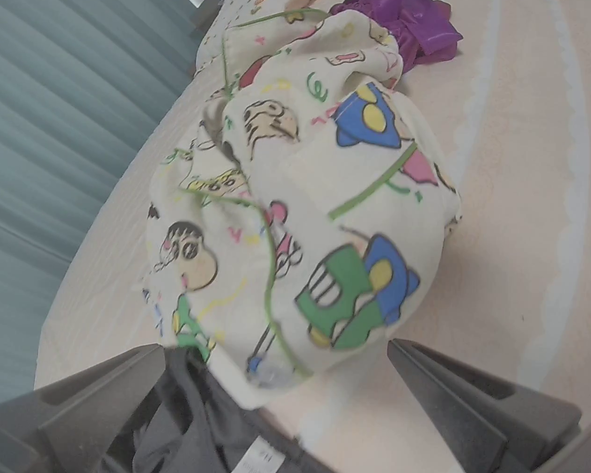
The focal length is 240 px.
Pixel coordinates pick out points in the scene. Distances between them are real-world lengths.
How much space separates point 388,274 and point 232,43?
183 millimetres

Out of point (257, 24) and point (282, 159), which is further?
point (257, 24)

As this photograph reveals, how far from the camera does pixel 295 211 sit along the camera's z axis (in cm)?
9.7

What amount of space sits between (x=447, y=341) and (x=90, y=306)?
0.591 metres

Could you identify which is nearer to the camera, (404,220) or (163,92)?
(404,220)

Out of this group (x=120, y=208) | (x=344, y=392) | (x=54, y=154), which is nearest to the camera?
(x=344, y=392)

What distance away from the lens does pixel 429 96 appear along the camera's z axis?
16.8cm

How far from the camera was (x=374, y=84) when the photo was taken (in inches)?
4.14

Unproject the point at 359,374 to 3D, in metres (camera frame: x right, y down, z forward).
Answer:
(0.034, 0.072, 0.116)

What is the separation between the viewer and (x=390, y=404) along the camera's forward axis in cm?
10.1

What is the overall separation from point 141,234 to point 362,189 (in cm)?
40.7

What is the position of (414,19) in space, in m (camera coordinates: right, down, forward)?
(0.116, -0.196, 0.164)

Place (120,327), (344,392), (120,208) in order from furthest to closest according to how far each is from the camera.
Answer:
(120,208) → (120,327) → (344,392)

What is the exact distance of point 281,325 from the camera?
9.3cm

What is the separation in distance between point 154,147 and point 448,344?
0.847 meters

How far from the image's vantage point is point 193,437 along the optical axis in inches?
5.37

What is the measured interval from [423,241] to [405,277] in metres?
0.016

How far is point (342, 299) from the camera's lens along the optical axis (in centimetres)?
8.9

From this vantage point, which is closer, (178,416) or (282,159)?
(282,159)

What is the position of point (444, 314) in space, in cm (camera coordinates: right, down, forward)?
(7.4, 3.8, 10.8)

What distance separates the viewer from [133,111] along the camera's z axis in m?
1.072

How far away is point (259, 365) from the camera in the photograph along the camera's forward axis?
96 mm
